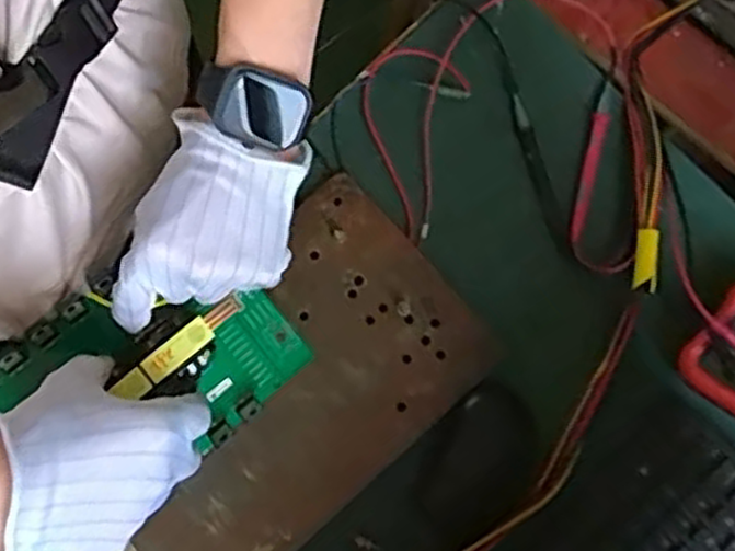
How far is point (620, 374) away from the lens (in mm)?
659

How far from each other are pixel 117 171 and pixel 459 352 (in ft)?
0.96

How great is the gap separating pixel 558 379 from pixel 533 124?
7.74 inches

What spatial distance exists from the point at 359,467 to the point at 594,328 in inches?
7.99

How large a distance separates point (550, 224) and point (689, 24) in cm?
35.7

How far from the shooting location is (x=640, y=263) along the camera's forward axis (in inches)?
25.68

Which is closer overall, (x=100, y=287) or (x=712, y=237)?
(x=100, y=287)

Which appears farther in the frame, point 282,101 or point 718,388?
point 718,388

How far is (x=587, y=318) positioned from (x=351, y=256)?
183 millimetres

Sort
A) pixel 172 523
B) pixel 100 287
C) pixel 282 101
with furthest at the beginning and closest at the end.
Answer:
pixel 172 523, pixel 100 287, pixel 282 101

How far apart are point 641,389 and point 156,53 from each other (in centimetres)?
42.8

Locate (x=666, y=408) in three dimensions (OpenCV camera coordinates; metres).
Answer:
(0.218, 0.096, 0.656)

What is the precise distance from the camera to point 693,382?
2.097 ft

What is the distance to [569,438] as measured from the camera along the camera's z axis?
0.64m

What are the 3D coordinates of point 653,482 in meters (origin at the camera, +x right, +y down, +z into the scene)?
(0.202, 0.147, 0.640)

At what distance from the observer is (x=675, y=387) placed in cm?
66.5

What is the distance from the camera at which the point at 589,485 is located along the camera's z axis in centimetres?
64.5

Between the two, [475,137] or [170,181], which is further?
[475,137]

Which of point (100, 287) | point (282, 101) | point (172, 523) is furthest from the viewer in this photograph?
point (172, 523)

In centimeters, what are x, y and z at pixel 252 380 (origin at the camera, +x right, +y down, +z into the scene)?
(-7.6, 6.7, 54.3)

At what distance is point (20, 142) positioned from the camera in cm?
41.8

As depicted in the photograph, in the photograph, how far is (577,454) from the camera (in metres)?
0.65

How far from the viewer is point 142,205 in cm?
45.1
